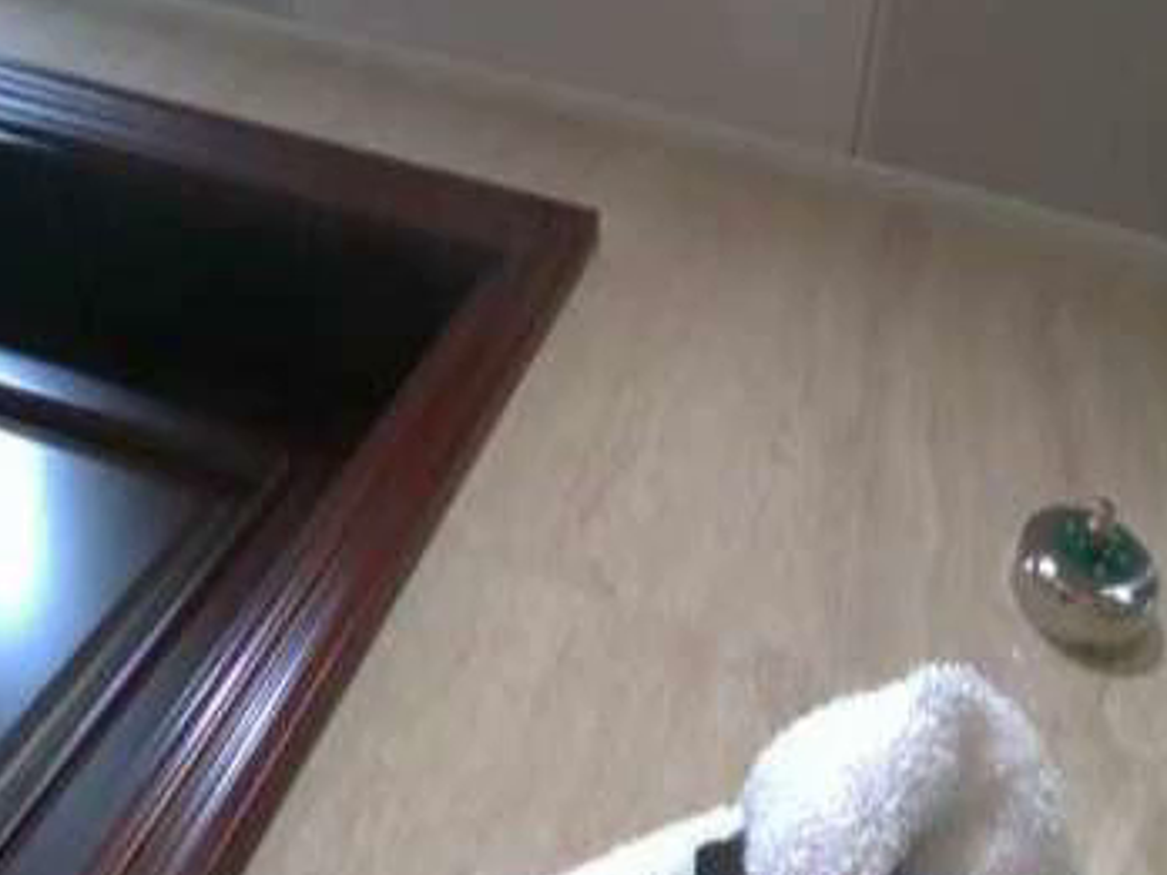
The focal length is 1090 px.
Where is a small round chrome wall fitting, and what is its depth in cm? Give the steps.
Pixel: (1088, 571)
Edges: (1018, 593), (1156, 567)
Size in pixels = sqrt((1156 - 1018)**2 + (593 - 567)**2) = 140 px
True size ~ 8.4 cm
Distance = focal length * true size / size in pixels = 1090 * 8.4 / 140 = 65.4 cm
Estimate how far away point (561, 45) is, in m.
1.055
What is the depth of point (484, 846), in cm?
49.3
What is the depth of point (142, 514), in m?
0.777
